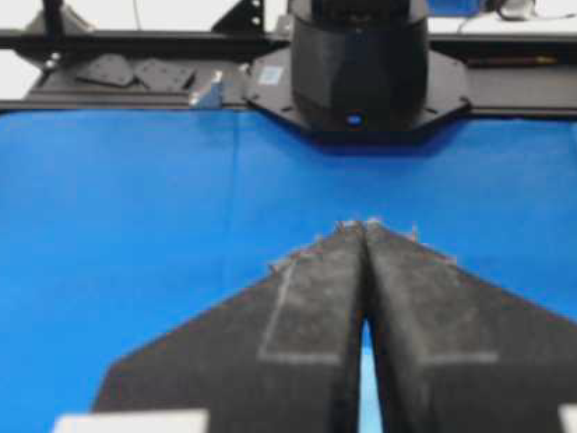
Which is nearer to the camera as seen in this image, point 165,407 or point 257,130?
point 165,407

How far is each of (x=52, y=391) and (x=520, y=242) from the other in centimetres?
58.5

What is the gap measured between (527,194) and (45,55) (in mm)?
517

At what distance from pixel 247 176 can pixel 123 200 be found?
9.8 centimetres

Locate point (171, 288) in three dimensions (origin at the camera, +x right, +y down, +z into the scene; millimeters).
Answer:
(-79, 48, 616)

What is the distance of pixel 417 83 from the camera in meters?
0.762

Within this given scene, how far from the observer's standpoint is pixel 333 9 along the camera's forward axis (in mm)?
711

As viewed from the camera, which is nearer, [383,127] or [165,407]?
[165,407]

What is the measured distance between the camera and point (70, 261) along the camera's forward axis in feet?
2.119

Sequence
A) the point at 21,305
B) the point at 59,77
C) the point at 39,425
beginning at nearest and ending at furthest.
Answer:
the point at 39,425
the point at 21,305
the point at 59,77

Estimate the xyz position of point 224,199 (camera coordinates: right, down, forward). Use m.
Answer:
(-0.049, -0.013, 0.701)

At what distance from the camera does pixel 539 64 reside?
2.854 feet

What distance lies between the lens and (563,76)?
0.846 meters

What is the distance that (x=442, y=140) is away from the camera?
0.758 meters

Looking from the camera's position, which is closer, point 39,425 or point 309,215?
point 39,425

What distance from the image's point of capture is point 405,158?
0.737 meters

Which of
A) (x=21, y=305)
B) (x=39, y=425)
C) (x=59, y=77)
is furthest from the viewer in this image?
(x=59, y=77)

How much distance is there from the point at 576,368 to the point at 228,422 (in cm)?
3.4

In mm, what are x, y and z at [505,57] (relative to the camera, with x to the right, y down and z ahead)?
(213, -156, 881)

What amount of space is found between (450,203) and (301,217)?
0.114 metres

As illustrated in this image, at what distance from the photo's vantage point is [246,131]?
0.786 m

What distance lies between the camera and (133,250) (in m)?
0.653

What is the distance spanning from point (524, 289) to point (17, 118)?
2.529 feet
